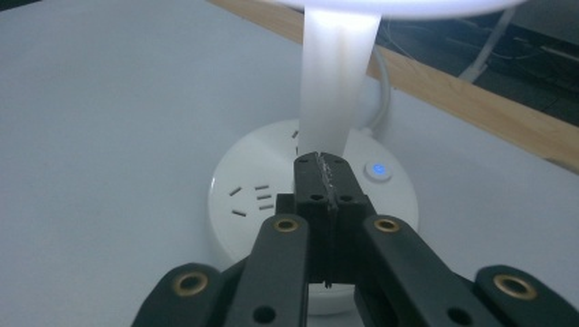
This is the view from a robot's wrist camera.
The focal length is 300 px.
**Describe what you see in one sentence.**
A black gripper is in front of a lit white lamp whose round base has power socket slots and a glowing blue button, standing on a pale tabletop.

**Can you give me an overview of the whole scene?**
A white lamp with a round base stands on a pale table with a wood-coloured edge, and its light is on. The base has socket slots and a button glowing blue, and a white cable runs from behind it. My black gripper reaches in from the bottom of the view, in front of the base.

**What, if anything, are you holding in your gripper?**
Nothing, the jaws look closed and empty.

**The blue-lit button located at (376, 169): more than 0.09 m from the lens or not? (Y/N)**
Y

